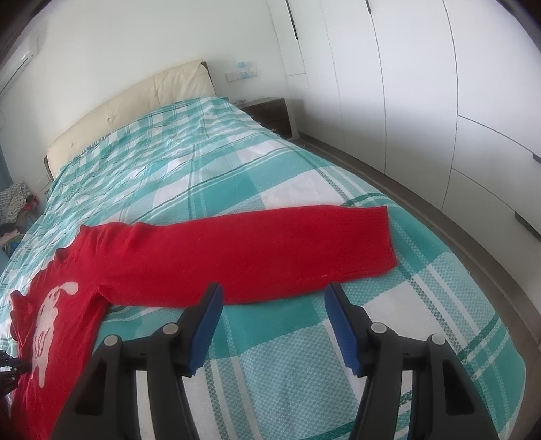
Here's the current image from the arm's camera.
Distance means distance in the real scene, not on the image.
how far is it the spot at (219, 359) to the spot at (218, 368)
About 0.8 cm apart.
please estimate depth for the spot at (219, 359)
13.6 cm from the camera.
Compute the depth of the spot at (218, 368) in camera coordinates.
13.1 cm, roughly.
